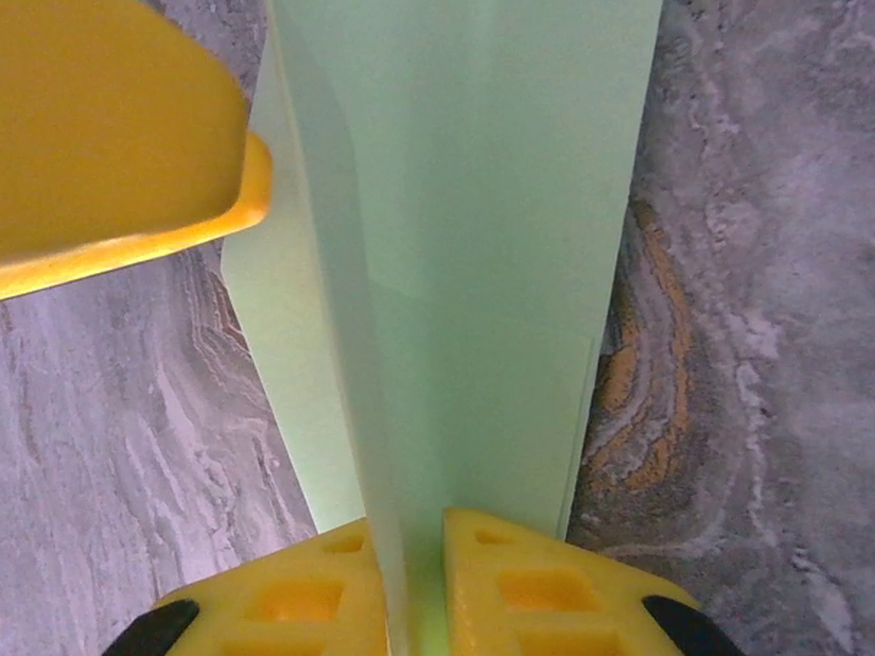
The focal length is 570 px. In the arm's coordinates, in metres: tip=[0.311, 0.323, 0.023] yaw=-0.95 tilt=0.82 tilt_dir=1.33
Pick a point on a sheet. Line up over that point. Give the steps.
Sheet: at (498, 240)
Going straight down, the gripper lands at: (421, 539)
Offset right in the image ≈ 0.017 m
Offset up in the image ≈ 0.048 m
Image right, in the arm's axes = (cos(yaw), sin(yaw)) = (cos(-0.95), sin(-0.95)) = (0.582, -0.813)
Image up, in the arm's axes = (-sin(yaw), cos(yaw)) = (0.813, 0.582)
Move = offset right × image right + offset up × image up = 0.017 × (0.582, -0.813) + 0.048 × (0.813, 0.582) = (0.049, 0.014) m
New position = tip + move = (0.311, 0.323) + (0.049, 0.014) = (0.360, 0.337) m
Distance to move = √(0.049² + 0.014²) = 0.051 m
Already lined up (within 0.02 m)? 0.051 ≥ 0.02, so no
